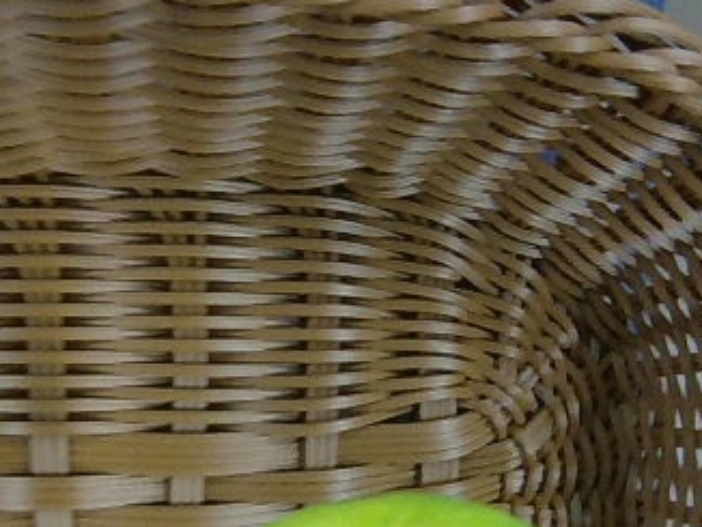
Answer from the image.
Input: If I'm looking through this camera, how far away is pixel (653, 401)? Roughly is fine.
Output: Around 28 cm
Input: What is the depth value of pixel (582, 168)? Roughly is fine.
Output: Around 24 cm
Input: Along the viewing direction, how far away is pixel (48, 461)? Roughly is fine.
Output: Around 24 cm
Input: Need depth of pixel (7, 517) from the camera. Roughly is fine.
Output: Around 23 cm
Input: Could you estimate how far pixel (268, 261) is from the camera? Roughly is fine.
Output: Around 25 cm
Input: Quick one: pixel (627, 388) or pixel (500, 41), which is farther out from the camera?
Output: Pixel (627, 388)
Input: I'd like to know the distance between pixel (627, 388) and pixel (7, 517). Roughly is fine.
Output: Around 17 cm
